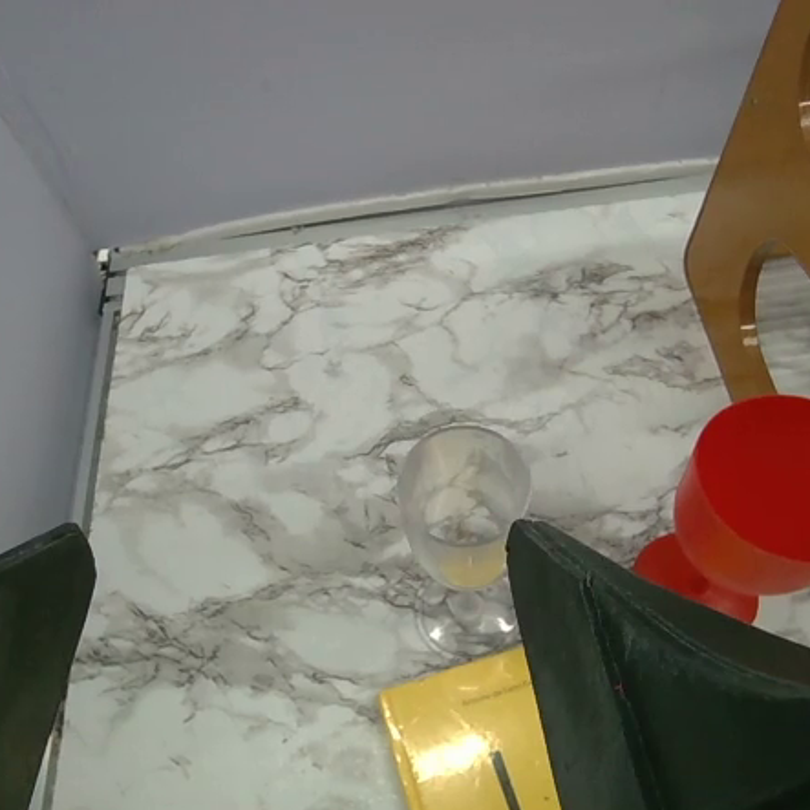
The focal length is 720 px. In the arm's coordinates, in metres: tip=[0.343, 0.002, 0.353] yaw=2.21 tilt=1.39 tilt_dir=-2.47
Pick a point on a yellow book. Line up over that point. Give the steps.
Yellow book: pixel (483, 768)
Going straight down, the gripper lands at: (408, 740)
Error right in the picture ≈ 0.043 m
Error up in the picture ≈ -0.018 m
Picture right, in the arm's axes = (cos(yaw), sin(yaw)) = (cos(2.21), sin(2.21)) = (-0.597, 0.803)
Picture up, in the arm's axes = (-sin(yaw), cos(yaw)) = (-0.803, -0.597)
Move = error right × picture right + error up × picture up = 0.043 × (-0.597, 0.803) + (-0.018) × (-0.803, -0.597) = (-0.011, 0.045) m
Goal = tip + move = (0.343, 0.002) + (-0.011, 0.045) = (0.332, 0.047) m
Distance to move = √((-0.011)² + 0.045²) = 0.046 m
Lined up already (within 0.02 m)? 0.046 ≥ 0.02, so no
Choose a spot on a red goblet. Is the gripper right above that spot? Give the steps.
Red goblet: pixel (788, 494)
Going straight down, the gripper lands at: (408, 740)
Error right in the picture ≈ 0.183 m
Error up in the picture ≈ 0.075 m
Picture right, in the arm's axes = (cos(yaw), sin(yaw)) = (cos(2.21), sin(2.21)) = (-0.597, 0.803)
Picture up, in the arm's axes = (-sin(yaw), cos(yaw)) = (-0.803, -0.597)
Move = error right × picture right + error up × picture up = 0.183 × (-0.597, 0.803) + 0.075 × (-0.803, -0.597) = (-0.169, 0.102) m
Goal = tip + move = (0.343, 0.002) + (-0.169, 0.102) = (0.174, 0.104) m
Distance to move = √((-0.169)² + 0.102²) = 0.197 m
Lined up (within 0.02 m)? 0.197 ≥ 0.02, so no
